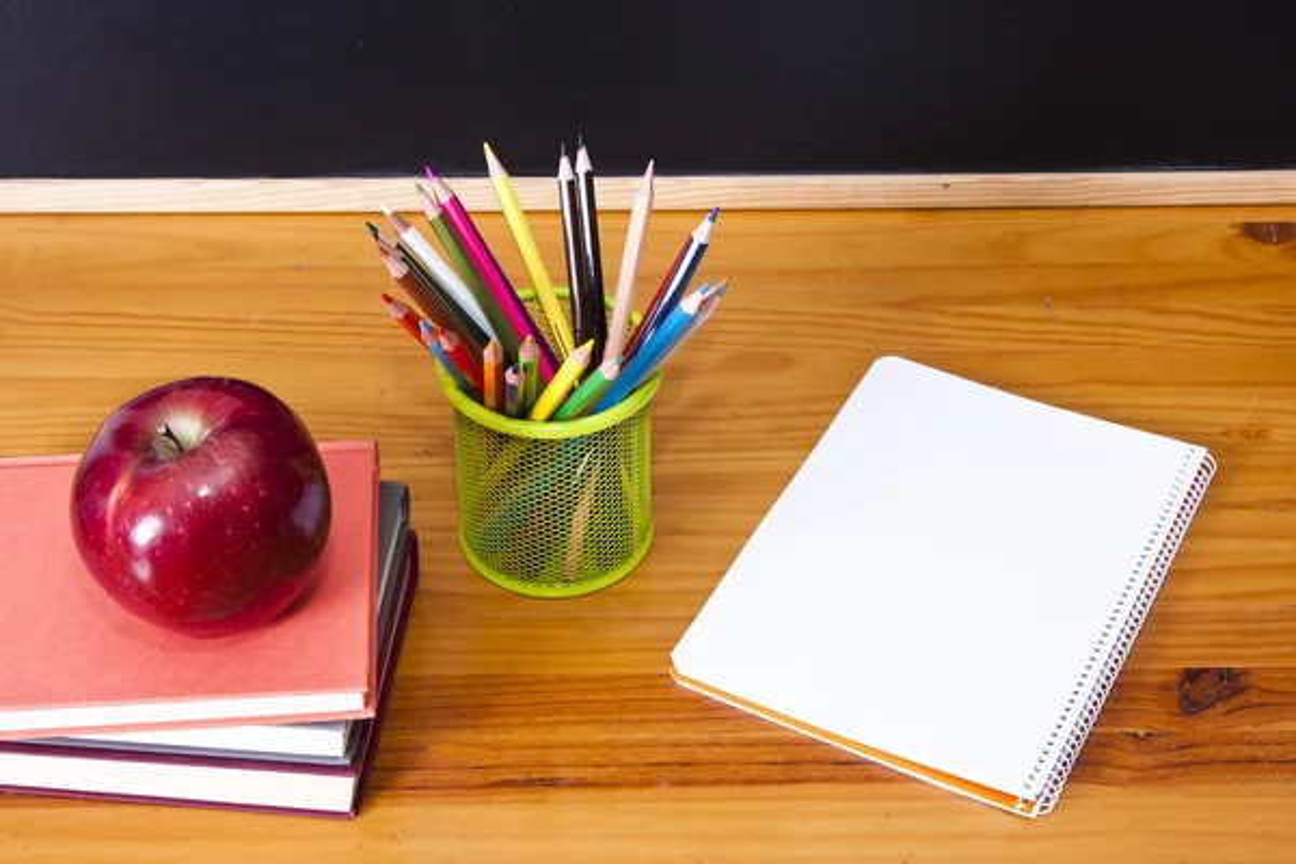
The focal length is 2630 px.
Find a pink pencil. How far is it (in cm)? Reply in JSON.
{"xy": [493, 275], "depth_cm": 97.9}
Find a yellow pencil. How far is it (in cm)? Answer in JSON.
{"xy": [530, 253], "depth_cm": 99.8}
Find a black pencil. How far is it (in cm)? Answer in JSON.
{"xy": [590, 251], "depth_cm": 99.4}
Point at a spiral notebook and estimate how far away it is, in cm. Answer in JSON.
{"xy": [951, 582], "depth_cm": 102.0}
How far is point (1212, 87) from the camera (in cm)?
125.3
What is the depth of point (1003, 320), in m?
1.178
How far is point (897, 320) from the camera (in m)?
1.175
